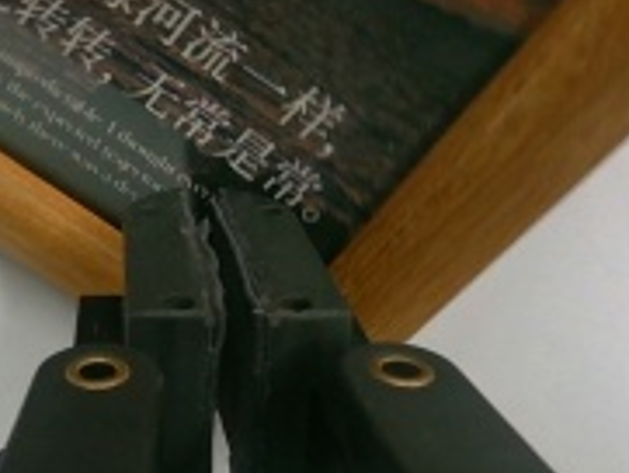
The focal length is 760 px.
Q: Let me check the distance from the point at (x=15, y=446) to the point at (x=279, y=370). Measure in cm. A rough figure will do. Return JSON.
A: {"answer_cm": 3}
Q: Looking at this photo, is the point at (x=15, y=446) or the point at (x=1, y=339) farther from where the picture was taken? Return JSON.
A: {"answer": "point at (x=1, y=339)"}
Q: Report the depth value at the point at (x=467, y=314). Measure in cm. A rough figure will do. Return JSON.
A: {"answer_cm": 15}
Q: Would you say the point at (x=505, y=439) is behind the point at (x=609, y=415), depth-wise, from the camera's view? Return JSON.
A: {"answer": false}
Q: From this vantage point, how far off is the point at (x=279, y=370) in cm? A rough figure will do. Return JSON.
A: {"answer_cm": 8}
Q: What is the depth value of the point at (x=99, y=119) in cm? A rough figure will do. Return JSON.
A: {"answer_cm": 10}
